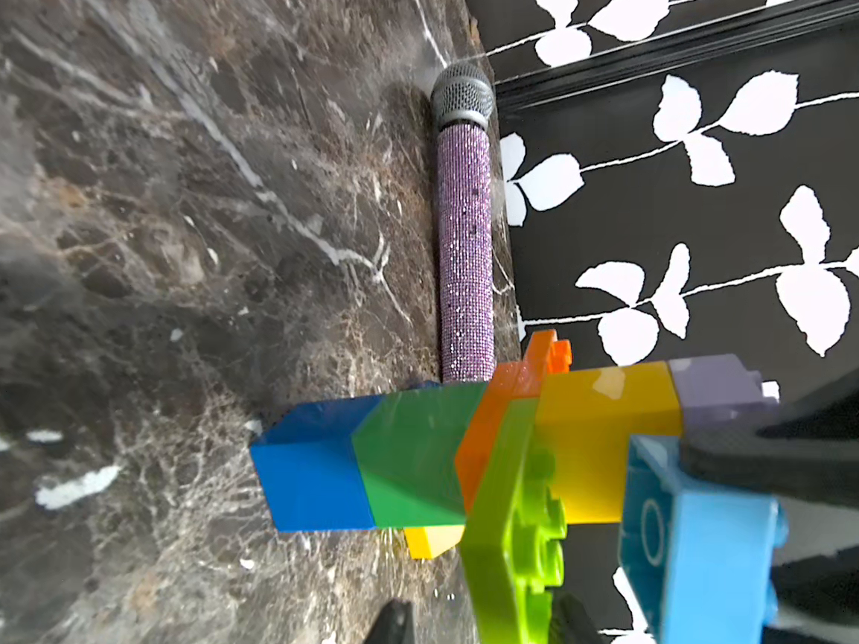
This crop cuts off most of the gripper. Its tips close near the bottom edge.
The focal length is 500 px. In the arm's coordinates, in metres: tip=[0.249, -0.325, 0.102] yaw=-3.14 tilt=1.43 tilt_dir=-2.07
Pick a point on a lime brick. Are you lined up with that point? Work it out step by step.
Lime brick: pixel (511, 549)
Spot straight below the gripper: (111, 631)
Gap right in the image ≈ 0.007 m
Gap up in the image ≈ 0.012 m
Image right, in the arm's axes = (cos(yaw), sin(yaw)) = (cos(-3.14), sin(-3.14)) = (-1.000, -0.002)
Image up, in the arm's axes = (-sin(yaw), cos(yaw)) = (0.002, -1.000)
Move = gap right × image right + gap up × image up = 0.007 × (-1.000, -0.002) + 0.012 × (0.002, -1.000) = (-0.007, -0.012) m
Goal = tip + move = (0.249, -0.325) + (-0.007, -0.012) = (0.242, -0.337) m
Distance to move = √((-0.007)² + (-0.012)²) = 0.014 m
Lined up (within 0.02 m)? 0.014 < 0.02, so yes
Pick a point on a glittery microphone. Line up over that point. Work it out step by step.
Glittery microphone: pixel (467, 249)
Spot straight below the gripper: (111, 631)
Gap right in the image ≈ 0.149 m
Gap up in the image ≈ 0.233 m
Image right, in the arm's axes = (cos(yaw), sin(yaw)) = (cos(-3.14), sin(-3.14)) = (-1.000, -0.002)
Image up, in the arm's axes = (-sin(yaw), cos(yaw)) = (0.002, -1.000)
Move = gap right × image right + gap up × image up = 0.149 × (-1.000, -0.002) + 0.233 × (0.002, -1.000) = (-0.149, -0.233) m
Goal = tip + move = (0.249, -0.325) + (-0.149, -0.233) = (0.100, -0.558) m
Distance to move = √((-0.149)² + (-0.233)²) = 0.277 m
Lined up before the move (within 0.02 m)? 0.277 ≥ 0.02, so no
